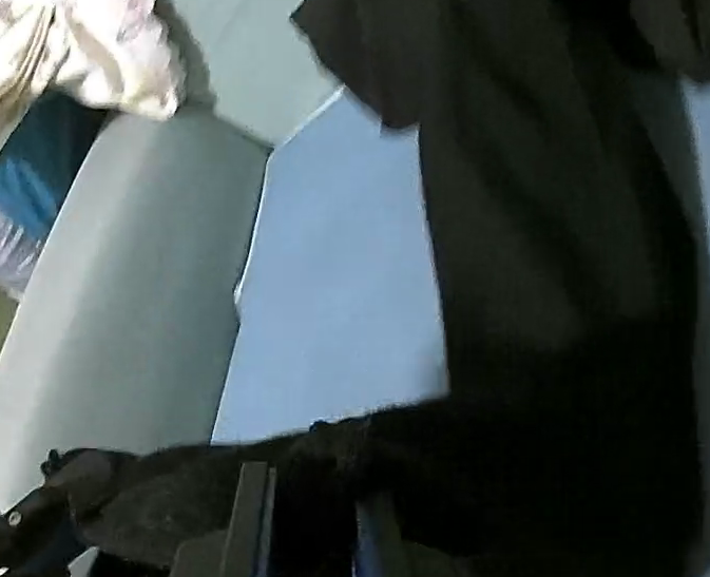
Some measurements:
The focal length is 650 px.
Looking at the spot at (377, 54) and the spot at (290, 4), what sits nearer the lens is the spot at (377, 54).
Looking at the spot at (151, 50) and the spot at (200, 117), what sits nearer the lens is the spot at (151, 50).
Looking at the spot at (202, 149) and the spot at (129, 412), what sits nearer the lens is the spot at (129, 412).
